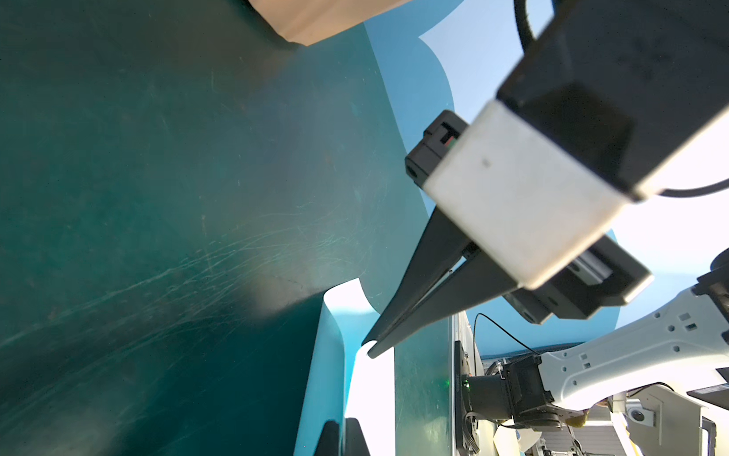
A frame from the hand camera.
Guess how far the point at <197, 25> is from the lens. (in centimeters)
roughly 14.7 centimeters
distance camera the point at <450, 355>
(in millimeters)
roughly 476 millimeters
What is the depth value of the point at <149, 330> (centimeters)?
roughly 9.2 centimeters
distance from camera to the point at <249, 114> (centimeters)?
roughly 16.5 centimeters
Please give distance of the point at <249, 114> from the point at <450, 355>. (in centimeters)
roughly 44.7 centimeters
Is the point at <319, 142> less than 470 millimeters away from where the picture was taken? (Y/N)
Y
